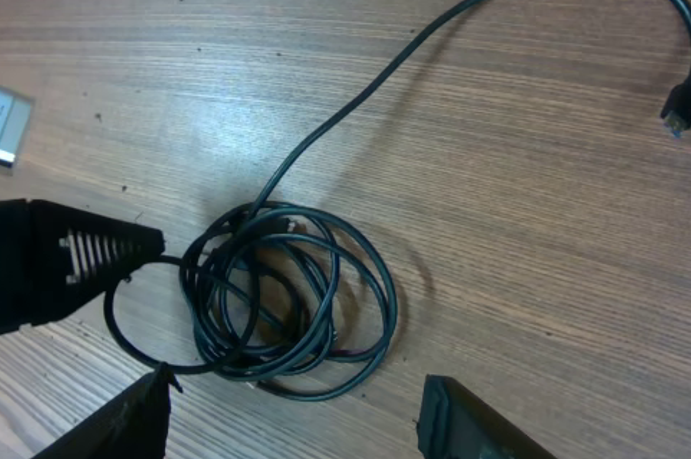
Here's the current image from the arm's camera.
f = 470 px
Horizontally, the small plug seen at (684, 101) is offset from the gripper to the right.
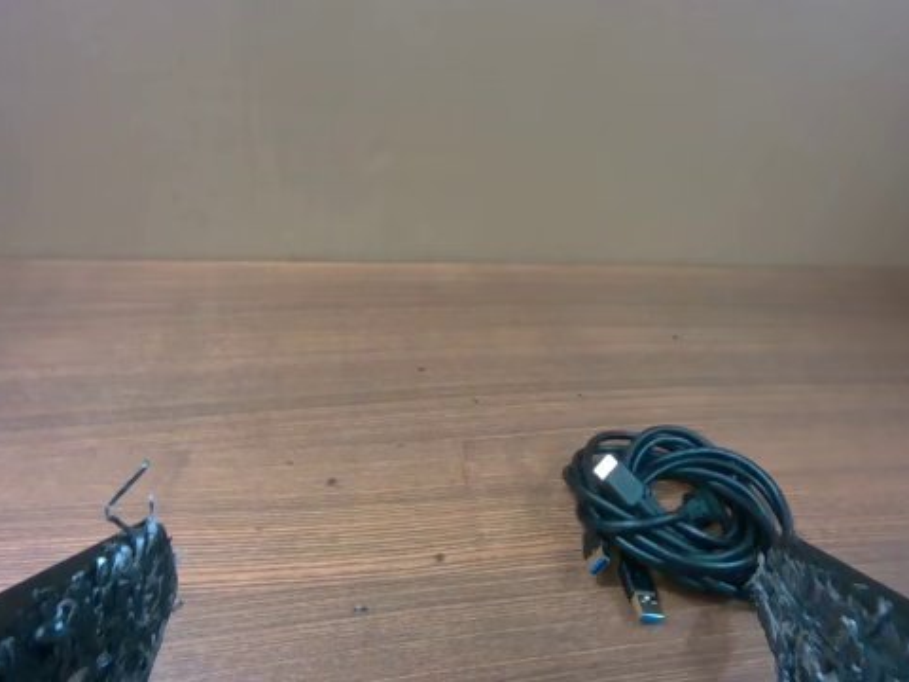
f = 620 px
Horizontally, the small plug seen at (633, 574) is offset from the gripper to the right.
